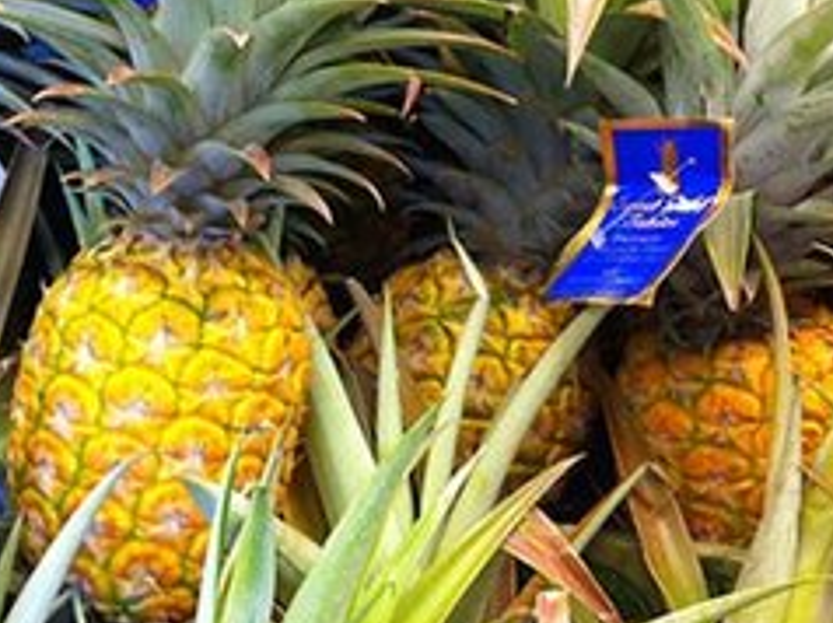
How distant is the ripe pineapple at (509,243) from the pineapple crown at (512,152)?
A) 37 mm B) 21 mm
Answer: A
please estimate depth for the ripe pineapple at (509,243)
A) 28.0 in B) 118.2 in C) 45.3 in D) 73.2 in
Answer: C
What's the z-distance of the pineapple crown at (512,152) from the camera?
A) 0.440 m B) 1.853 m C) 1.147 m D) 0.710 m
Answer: C
